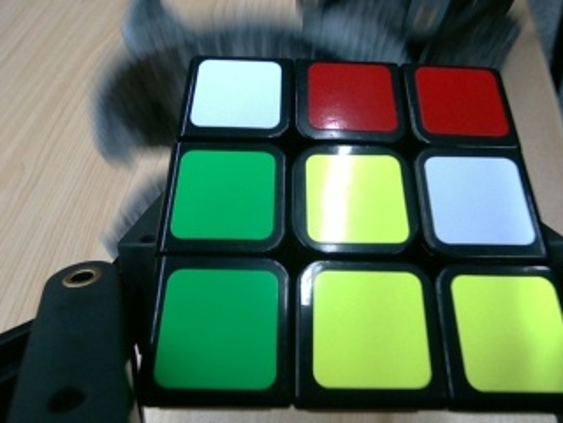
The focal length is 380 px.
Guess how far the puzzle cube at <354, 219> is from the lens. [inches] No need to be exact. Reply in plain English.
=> Measured from the camera, the puzzle cube at <354, 219> is 3 inches away.
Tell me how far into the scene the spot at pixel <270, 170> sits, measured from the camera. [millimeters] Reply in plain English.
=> From where the picture was taken, the spot at pixel <270, 170> is about 74 millimeters away.
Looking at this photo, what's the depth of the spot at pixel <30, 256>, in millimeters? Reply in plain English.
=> The camera sees the spot at pixel <30, 256> at a depth of 237 millimeters.
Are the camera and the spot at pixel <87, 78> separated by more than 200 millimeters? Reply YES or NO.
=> YES
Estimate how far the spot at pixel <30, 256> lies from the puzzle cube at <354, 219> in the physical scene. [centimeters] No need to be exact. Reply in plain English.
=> Straight-line distance, the puzzle cube at <354, 219> to the spot at pixel <30, 256>: 24 centimeters.
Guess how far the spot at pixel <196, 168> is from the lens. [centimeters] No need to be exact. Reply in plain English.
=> The camera sees the spot at pixel <196, 168> at a depth of 7 centimeters.
